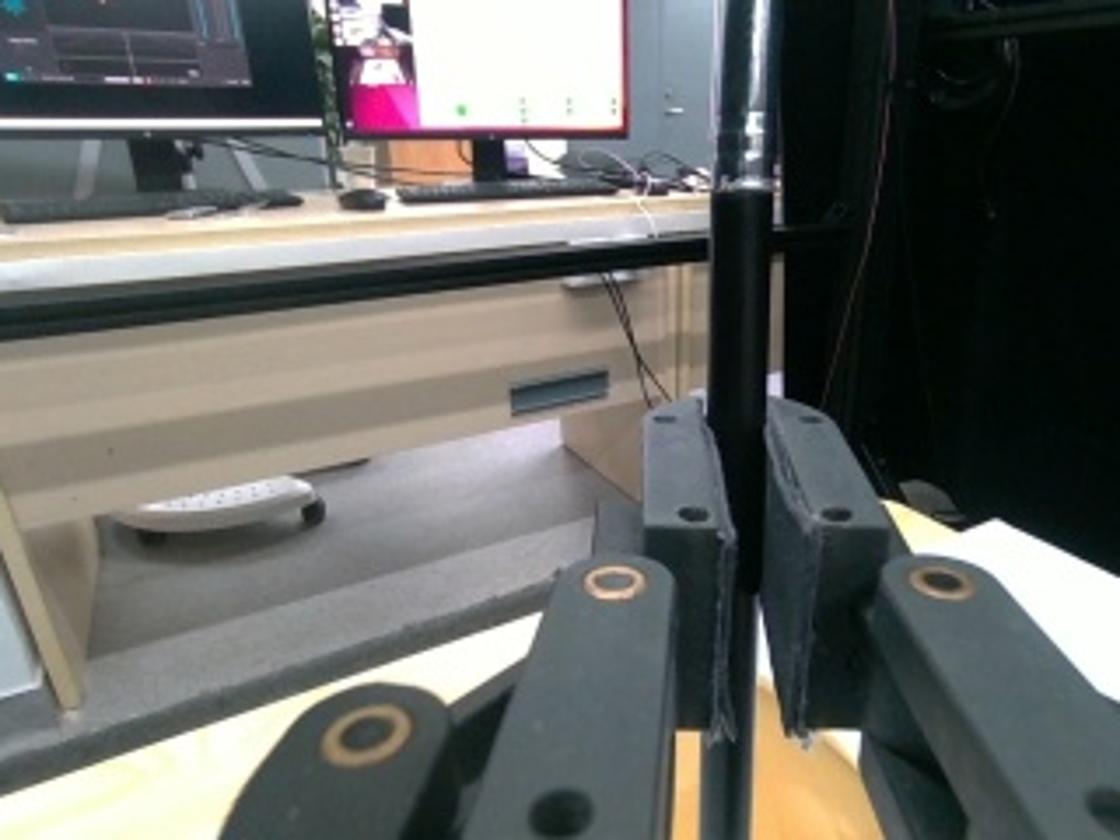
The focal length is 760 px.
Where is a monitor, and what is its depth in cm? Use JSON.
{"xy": [484, 71], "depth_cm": 158.2}
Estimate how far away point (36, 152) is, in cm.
159.1
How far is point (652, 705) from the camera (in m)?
0.06
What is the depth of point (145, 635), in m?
1.43
